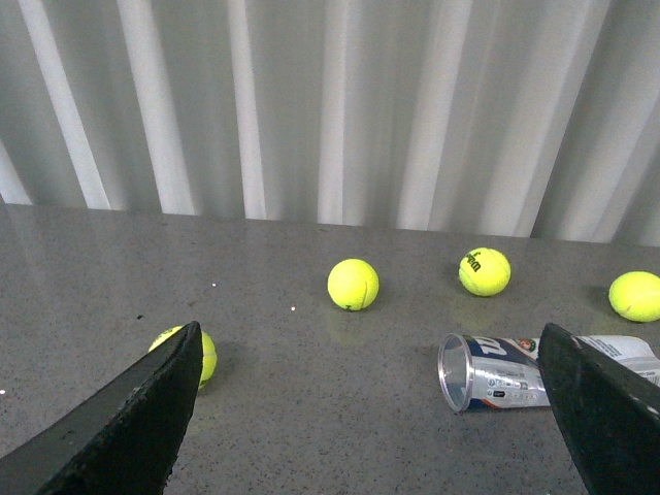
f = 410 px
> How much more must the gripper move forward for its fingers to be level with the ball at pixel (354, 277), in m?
0.362 m
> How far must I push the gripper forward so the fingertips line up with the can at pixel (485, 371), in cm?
20.4 cm
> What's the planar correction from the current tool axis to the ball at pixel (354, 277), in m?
0.023 m to the right / 0.220 m down
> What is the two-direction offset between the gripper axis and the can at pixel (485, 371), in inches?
5.5 in to the right / 8.8 in down
